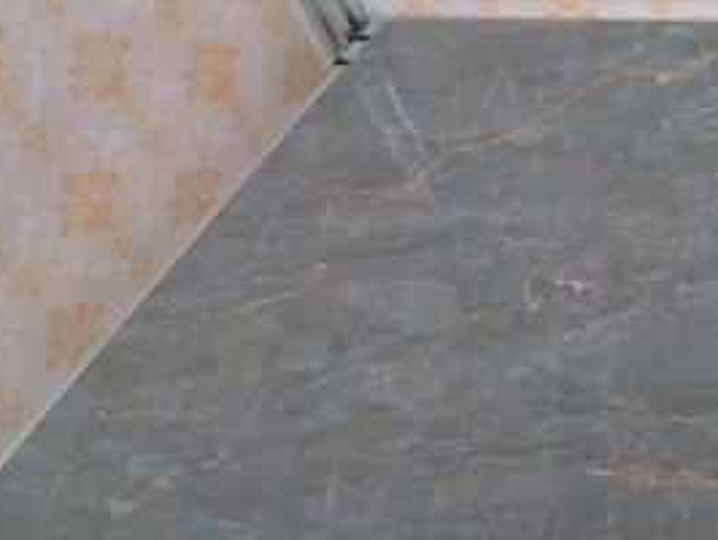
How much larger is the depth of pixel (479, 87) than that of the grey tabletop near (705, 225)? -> 0.183 m
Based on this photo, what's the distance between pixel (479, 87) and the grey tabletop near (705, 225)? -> 0.228 m
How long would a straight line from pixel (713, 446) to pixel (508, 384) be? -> 0.111 m
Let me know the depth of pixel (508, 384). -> 0.508 m
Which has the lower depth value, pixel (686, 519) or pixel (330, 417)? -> pixel (686, 519)
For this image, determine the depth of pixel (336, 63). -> 0.879 m
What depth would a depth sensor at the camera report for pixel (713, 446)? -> 0.429 m
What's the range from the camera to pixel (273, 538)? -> 0.507 m
